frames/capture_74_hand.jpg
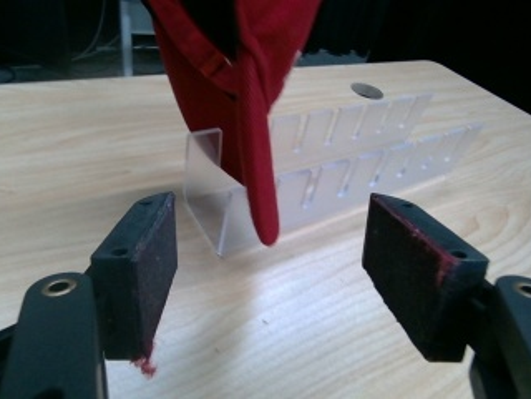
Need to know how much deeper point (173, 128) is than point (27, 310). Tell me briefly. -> by 37.1 centimeters
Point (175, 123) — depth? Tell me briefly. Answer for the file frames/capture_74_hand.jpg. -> 43.7 centimeters, roughly.
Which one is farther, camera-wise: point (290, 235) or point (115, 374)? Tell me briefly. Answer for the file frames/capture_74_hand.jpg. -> Point (290, 235) is the more distant one.
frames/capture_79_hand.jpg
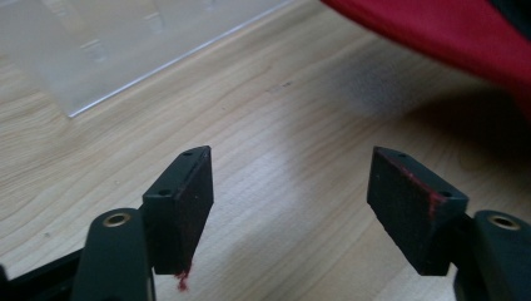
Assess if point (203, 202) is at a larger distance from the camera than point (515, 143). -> No.
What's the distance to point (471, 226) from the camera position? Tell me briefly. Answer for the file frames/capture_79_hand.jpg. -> Depth: 7.0 centimeters.
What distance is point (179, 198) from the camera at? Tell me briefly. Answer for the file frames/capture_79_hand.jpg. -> Depth: 7.3 centimeters.
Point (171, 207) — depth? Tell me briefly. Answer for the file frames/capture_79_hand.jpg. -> Looks like 7.1 centimeters.
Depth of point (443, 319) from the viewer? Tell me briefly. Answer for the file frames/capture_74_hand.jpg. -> Close to 7.7 centimeters.
